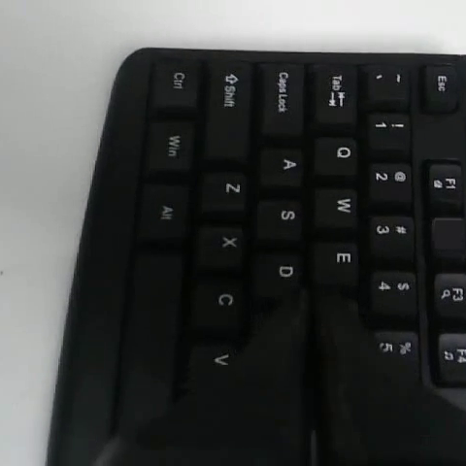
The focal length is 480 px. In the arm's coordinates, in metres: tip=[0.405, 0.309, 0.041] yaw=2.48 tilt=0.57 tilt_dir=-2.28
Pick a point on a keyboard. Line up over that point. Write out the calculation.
Keyboard: pixel (261, 175)
Going straight down, the gripper lands at: (305, 340)
Offset right in the picture: about -0.015 m
Offset up in the picture: about 0.055 m
Picture right, in the arm's axes = (cos(yaw), sin(yaw)) = (cos(2.48), sin(2.48)) = (-0.789, 0.614)
Picture up, in the arm's axes = (-sin(yaw), cos(yaw)) = (-0.614, -0.789)
Move = offset right * picture right + offset up * picture up = -0.015 * (-0.789, 0.614) + 0.055 * (-0.614, -0.789) = (-0.022, -0.053) m
Target = tip + move = (0.405, 0.309) + (-0.022, -0.053) = (0.383, 0.256) m
Distance to move = sqrt((-0.022)^2 + (-0.053)^2) = 0.057 m
Lined up before moving (within 0.02 m)? 0.057 >= 0.02, so no
